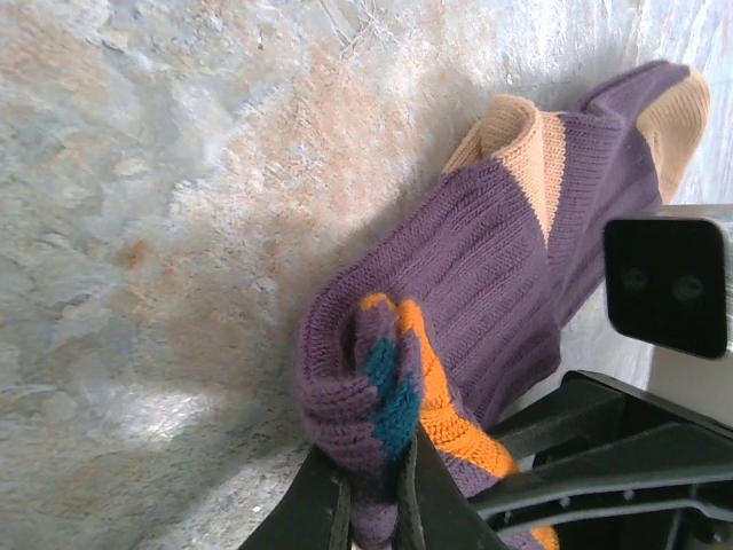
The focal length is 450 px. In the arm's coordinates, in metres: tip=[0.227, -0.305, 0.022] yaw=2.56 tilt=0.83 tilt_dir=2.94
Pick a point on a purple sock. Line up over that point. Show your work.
Purple sock: pixel (493, 264)
Going straight down, the gripper lands at: (323, 406)
Gap right in the image ≈ 0.046 m
Gap up in the image ≈ 0.030 m
Image right, in the arm's axes = (cos(yaw), sin(yaw)) = (cos(2.56), sin(2.56)) = (-0.836, 0.549)
Image up, in the arm's axes = (-sin(yaw), cos(yaw)) = (-0.549, -0.836)
Move = gap right * image right + gap up * image up = 0.046 * (-0.836, 0.549) + 0.030 * (-0.549, -0.836) = (-0.055, 0.000) m
Target = tip + move = (0.227, -0.305) + (-0.055, 0.000) = (0.172, -0.305) m
Length of the move = sqrt((-0.055)^2 + 0.000^2) = 0.055 m
Lined up before moving (within 0.02 m)? 0.055 >= 0.02, so no
